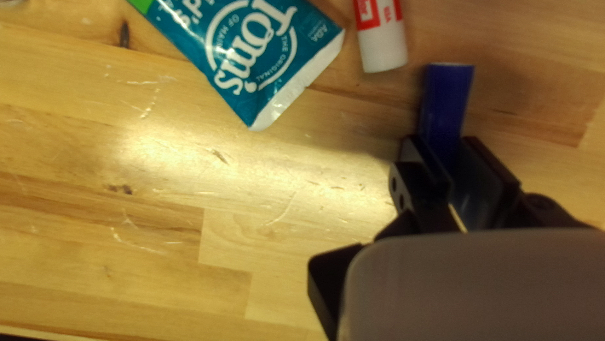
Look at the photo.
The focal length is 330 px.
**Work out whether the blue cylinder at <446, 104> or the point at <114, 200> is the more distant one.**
The point at <114, 200>.

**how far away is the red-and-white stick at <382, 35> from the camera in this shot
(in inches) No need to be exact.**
5 in.

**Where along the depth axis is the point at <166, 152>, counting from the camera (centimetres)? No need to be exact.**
16 cm.

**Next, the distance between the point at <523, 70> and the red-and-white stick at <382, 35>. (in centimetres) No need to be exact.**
7 cm.

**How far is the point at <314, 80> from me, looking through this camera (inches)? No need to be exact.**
6 in.

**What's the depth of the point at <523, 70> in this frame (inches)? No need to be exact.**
6 in.

